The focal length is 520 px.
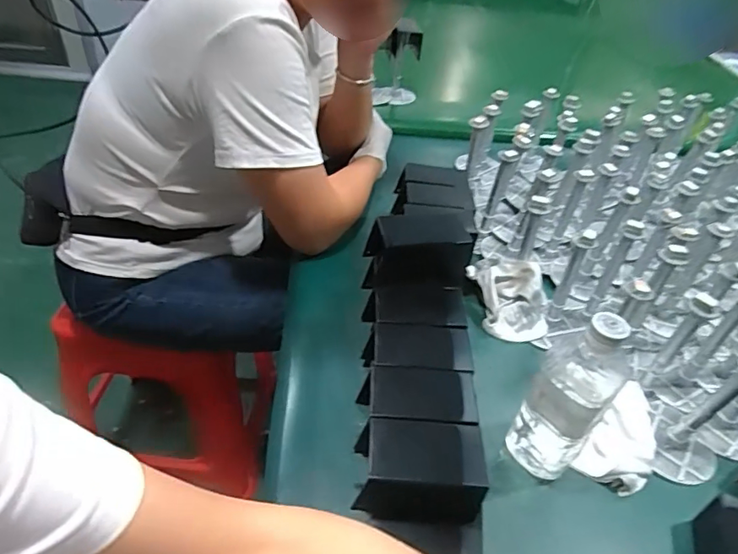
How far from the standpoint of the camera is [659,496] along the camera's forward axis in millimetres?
528

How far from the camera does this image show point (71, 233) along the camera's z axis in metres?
0.777

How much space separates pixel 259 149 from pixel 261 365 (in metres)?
0.947

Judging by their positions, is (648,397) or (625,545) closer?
(625,545)

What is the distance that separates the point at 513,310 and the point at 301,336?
282 millimetres

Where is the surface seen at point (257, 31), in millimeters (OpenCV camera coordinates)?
(-124, -273, 577)

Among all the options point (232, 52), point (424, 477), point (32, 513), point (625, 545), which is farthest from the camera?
point (232, 52)

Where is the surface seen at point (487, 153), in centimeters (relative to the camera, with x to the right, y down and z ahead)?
(23.8, -24.8, 103.9)

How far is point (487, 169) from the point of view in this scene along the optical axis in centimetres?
102.7

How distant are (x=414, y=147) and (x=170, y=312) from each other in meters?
0.636

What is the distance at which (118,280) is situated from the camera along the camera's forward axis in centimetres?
79.1

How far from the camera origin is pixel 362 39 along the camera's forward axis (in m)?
0.780

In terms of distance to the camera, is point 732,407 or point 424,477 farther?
point 732,407

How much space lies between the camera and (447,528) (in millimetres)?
428

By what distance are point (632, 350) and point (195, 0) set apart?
0.680m

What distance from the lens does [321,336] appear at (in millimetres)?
649

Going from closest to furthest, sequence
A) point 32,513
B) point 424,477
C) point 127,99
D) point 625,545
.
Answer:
1. point 32,513
2. point 424,477
3. point 625,545
4. point 127,99

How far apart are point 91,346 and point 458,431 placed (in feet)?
2.513

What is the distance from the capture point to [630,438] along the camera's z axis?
565 mm

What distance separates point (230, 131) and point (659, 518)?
629 mm

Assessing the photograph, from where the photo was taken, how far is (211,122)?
0.637 meters

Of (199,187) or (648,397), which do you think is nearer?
(648,397)

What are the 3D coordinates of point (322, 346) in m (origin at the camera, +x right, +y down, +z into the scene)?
(-0.057, 0.086, 0.641)
